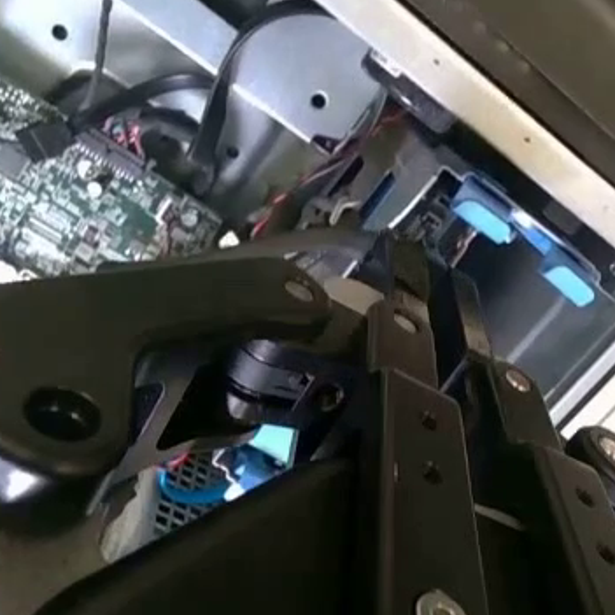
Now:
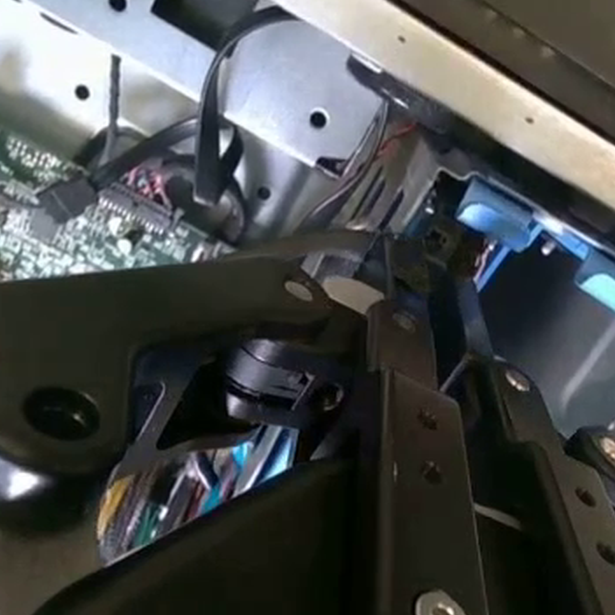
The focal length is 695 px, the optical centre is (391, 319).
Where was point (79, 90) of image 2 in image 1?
[57, 29]
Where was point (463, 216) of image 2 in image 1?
[458, 209]
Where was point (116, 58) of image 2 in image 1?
[107, 4]
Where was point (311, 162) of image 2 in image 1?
[307, 138]
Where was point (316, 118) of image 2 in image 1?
[317, 99]
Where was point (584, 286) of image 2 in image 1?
[547, 275]
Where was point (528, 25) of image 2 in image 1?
[532, 60]
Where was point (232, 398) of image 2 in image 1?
on the gripper
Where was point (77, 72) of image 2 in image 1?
[58, 12]
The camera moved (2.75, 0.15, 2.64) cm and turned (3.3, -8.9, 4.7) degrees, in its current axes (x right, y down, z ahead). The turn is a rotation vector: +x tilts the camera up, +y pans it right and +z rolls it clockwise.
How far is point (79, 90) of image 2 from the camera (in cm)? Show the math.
Same point in image 1: (57, 29)
Lens distortion: small
Corrected for the turn = (57, 29) rotated by (-3.3, 8.9, -4.7) degrees = (168, 112)
Shift in x = 168 − 79 = 89 px
Pixels from centre = 168 − 391 = -223 px
Depth = (focal length × move right − pixels from centre × move ahead) / shift = (695 × 2.75 − (-223) × 2.64) / 89 = (1911.25 − (-588.72)) / 89 = 2499.97 / 89 = 28.1 cm
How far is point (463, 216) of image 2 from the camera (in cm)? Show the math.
Same point in image 1: (458, 209)
Lens distortion: small
Corrected for the turn = (458, 209) rotated by (-3.3, 8.9, -4.7) degrees = (561, 238)
Shift in x = 561 − 463 = 98 px
Pixels from centre = 561 − 391 = 170 px
Depth = (focal length × move right − pixels from centre × move ahead) / shift = (695 × 2.75 − 170 × 2.64) / 98 = (1911.25 − 448.8) / 98 = 1462.45 / 98 = 14.9 cm
